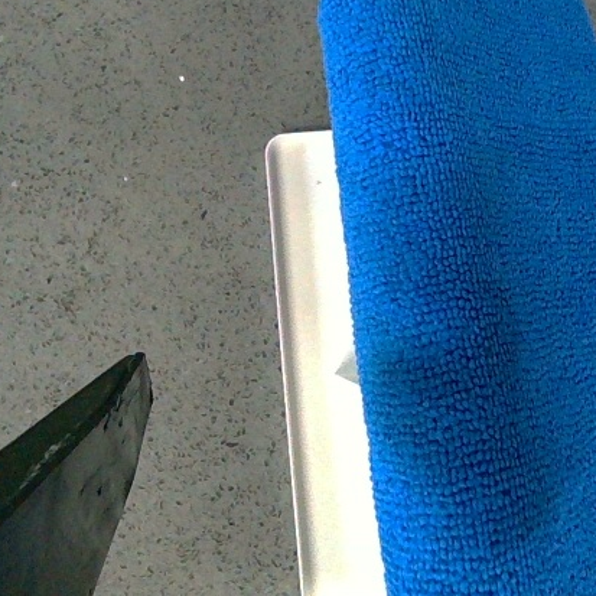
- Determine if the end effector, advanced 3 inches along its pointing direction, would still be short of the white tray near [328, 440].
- Yes
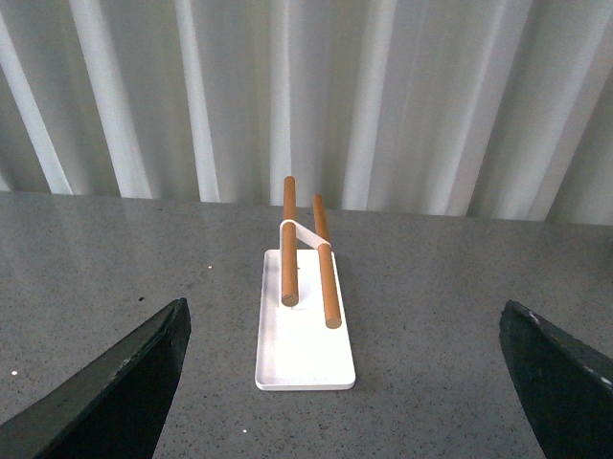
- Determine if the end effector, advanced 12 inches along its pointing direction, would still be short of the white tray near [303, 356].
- No
